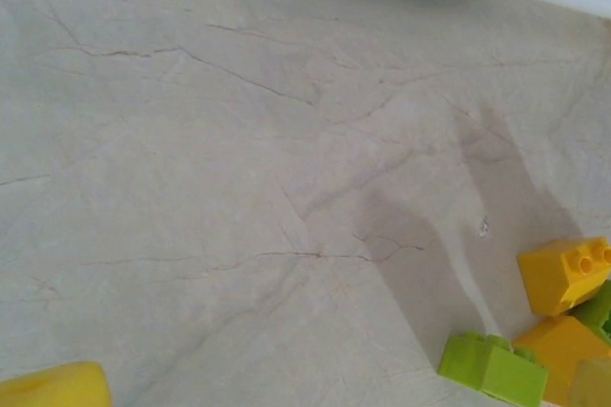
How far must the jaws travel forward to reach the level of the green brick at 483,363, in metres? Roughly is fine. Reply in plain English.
The gripper's remaining advance to be level with the green brick at 483,363 is 0.08 metres.
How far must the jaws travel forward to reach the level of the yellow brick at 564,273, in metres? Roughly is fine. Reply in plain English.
The gripper's remaining advance to be level with the yellow brick at 564,273 is 0.11 metres.
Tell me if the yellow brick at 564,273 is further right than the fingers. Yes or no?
yes
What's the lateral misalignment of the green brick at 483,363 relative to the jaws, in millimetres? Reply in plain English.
The left-right offset of the green brick at 483,363 with respect to the end effector is 61 millimetres right.
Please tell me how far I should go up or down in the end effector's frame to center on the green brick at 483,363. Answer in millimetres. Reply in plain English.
The up/down offset of the green brick at 483,363 from the tool axis, in the tool frame, is 67 millimetres down.
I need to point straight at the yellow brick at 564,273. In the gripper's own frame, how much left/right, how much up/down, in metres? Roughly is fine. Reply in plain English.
Aligning the claw with the yellow brick at 564,273 in the gripper's frame takes 0.11 metres right and 0.05 metres down.
